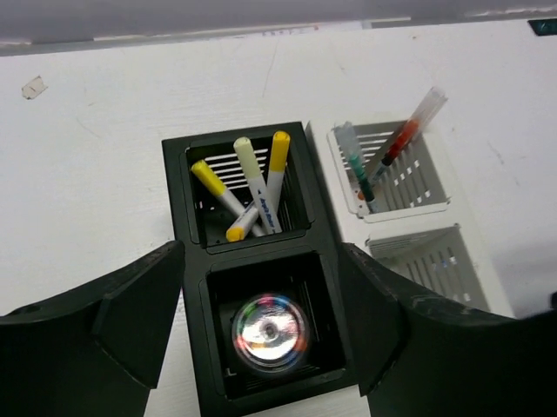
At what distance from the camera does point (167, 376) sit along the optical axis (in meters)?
0.31

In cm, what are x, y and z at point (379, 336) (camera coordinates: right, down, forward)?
(2.9, 3.4, 9.2)

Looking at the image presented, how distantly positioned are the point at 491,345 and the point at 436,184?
0.24 metres

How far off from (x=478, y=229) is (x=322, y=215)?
0.12 metres

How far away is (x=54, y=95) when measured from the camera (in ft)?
1.29

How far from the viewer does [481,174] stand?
1.394 feet

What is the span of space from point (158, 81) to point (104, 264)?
0.751 ft

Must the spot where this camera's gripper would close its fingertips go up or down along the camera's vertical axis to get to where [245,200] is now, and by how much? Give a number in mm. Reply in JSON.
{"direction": "up", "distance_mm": 27}

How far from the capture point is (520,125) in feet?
1.51

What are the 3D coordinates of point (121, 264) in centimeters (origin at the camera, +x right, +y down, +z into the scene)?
(-15.0, 5.3, 33.9)

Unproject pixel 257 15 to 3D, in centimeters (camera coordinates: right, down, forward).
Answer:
(-2.0, -27.1, 46.6)

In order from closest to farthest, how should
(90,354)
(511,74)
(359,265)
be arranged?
1. (90,354)
2. (359,265)
3. (511,74)

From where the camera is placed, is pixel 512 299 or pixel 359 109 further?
pixel 359 109

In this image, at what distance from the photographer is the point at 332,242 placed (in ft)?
0.77

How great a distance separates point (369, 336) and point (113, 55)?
0.46 metres

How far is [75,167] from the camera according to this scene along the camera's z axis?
1.206 feet

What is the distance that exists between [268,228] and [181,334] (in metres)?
0.14

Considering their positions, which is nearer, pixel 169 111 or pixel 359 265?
pixel 359 265

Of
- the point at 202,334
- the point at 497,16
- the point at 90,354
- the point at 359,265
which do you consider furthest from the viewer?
the point at 497,16

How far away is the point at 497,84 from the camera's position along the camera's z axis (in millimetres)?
481

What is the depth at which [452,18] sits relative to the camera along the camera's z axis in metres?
0.55

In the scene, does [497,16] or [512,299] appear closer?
[512,299]

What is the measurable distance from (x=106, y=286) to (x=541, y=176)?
0.53 meters

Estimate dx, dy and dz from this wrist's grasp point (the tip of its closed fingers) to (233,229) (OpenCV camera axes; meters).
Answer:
(-0.021, -0.004, 0.089)

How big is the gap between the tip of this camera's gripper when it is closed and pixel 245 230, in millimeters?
99

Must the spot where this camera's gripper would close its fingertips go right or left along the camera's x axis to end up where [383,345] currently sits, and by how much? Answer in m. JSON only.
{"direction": "right", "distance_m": 0.034}

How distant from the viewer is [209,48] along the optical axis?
443 mm
